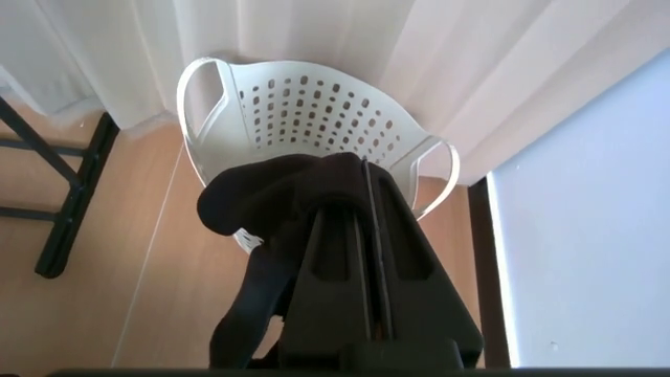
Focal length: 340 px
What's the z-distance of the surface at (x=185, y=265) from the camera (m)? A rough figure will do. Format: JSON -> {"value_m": 0.78}
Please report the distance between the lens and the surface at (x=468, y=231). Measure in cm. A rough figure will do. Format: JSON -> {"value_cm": 96}
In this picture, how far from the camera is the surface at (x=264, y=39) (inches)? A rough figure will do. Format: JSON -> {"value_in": 25}
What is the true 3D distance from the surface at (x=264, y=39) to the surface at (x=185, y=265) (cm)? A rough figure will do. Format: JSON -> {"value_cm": 52}
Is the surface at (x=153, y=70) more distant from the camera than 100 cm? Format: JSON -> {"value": false}
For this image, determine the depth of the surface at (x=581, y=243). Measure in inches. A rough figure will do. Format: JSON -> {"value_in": 25}
